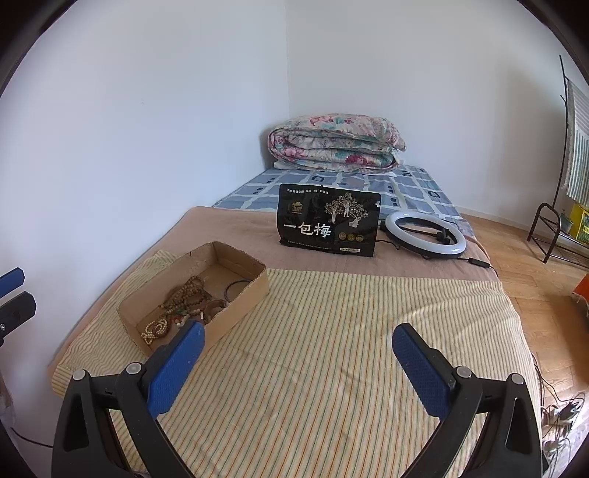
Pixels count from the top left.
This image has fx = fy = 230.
Which sits in front relative to the camera, point (x=395, y=289) or point (x=464, y=207)?
1. point (x=464, y=207)
2. point (x=395, y=289)
Answer: 2. point (x=395, y=289)
From where this photo was taken, how far away is point (x=138, y=102)?
1. 40.2 centimetres
2. 59.0 centimetres
Answer: 1. 40.2 centimetres
Going by depth from the camera, is point (x=405, y=95) the nearer one relative to point (x=477, y=260)?
1. Yes
2. No
Answer: 2. No
How far is point (x=277, y=299) from me, looking through this camera?
1. 19.2 centimetres
2. 89.2 centimetres
3. 41.4 centimetres
Answer: 3. 41.4 centimetres
What depth would a depth sensor at the camera report for point (x=274, y=359)?
1. 64.7 centimetres
2. 31.0 centimetres
Answer: 2. 31.0 centimetres
how far is point (x=477, y=260) from point (x=464, y=207) in real life
1. 137.4 centimetres
2. 202.9 centimetres
Answer: 1. 137.4 centimetres
So how far is point (x=138, y=102) from point (x=274, y=359)?
1. 124.8 centimetres
2. 71.6 centimetres
Answer: 2. 71.6 centimetres
